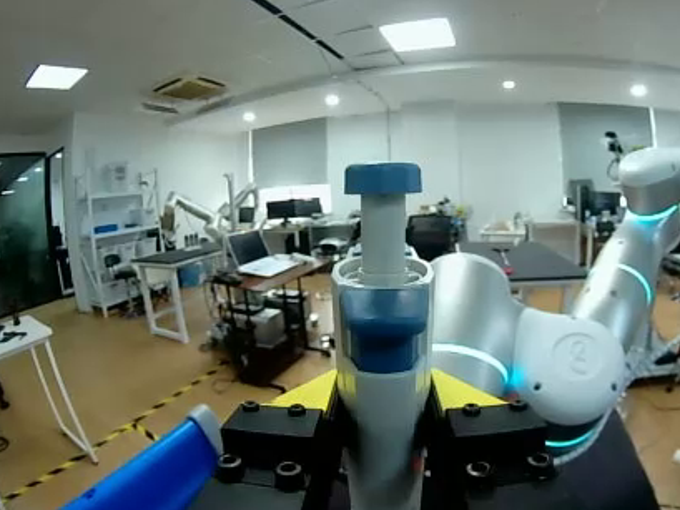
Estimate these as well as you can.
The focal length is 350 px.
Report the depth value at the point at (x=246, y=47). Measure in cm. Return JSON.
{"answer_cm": 275}
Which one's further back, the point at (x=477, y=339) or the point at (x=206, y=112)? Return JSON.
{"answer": "point at (x=206, y=112)"}
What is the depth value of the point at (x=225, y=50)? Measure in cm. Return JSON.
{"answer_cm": 275}
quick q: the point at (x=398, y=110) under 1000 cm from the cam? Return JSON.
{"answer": true}
